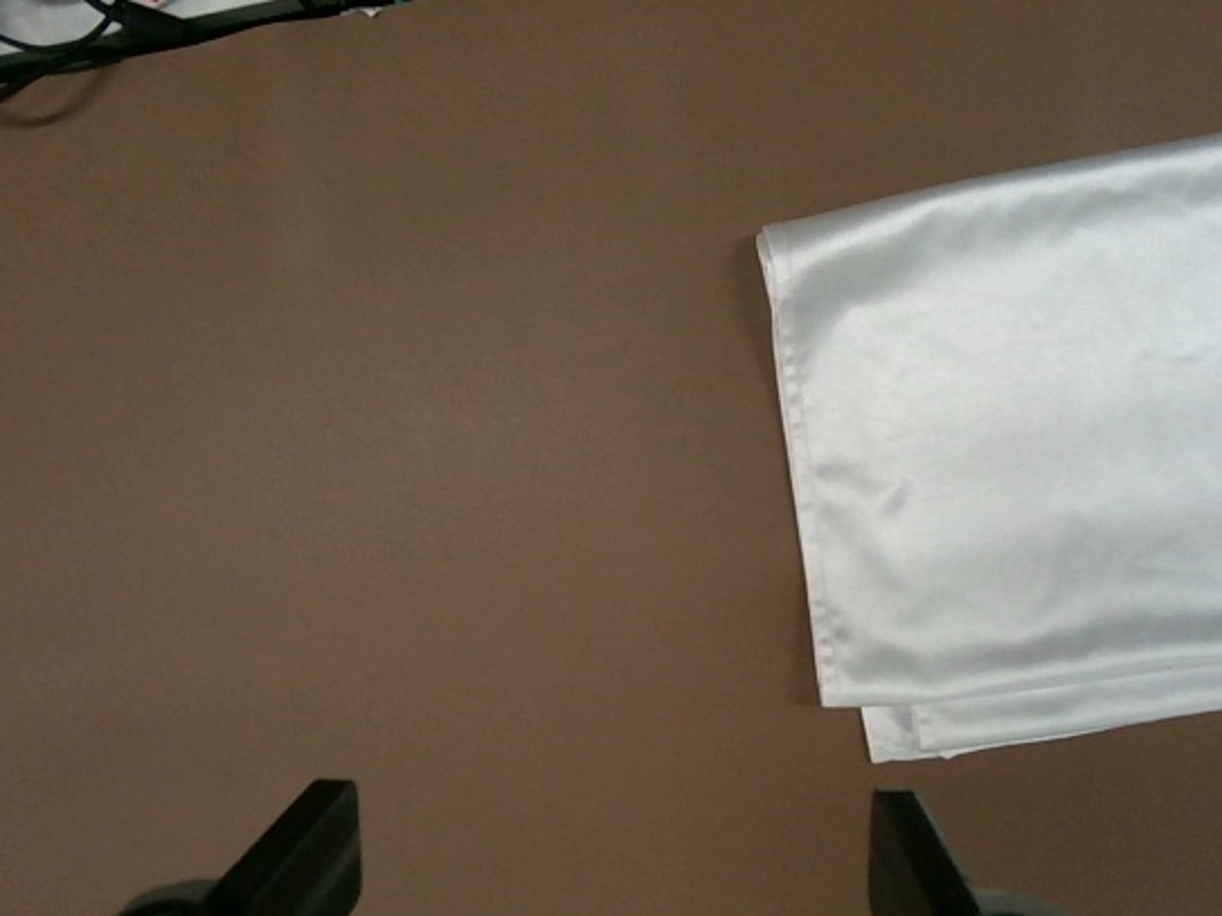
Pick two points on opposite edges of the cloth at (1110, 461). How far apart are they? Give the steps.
Actual span ≈ 35.3 cm
Opposite edges: (1065, 165), (1150, 718)
Span in pixels = √((1150 - 1065)² + (718 - 165)²) = 559 px
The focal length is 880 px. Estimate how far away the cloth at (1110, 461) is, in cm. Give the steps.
Distance = focal length · actual span / span in pixels = 880 · 35.3 / 559 = 55.6 cm
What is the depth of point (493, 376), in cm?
57.5
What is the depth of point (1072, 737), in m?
0.566
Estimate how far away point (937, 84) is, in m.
0.546
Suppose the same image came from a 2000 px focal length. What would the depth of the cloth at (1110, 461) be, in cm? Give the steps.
Distance = focal length · actual span / span in pixels = 2000 · 35.3 / 559 = 126.3 cm
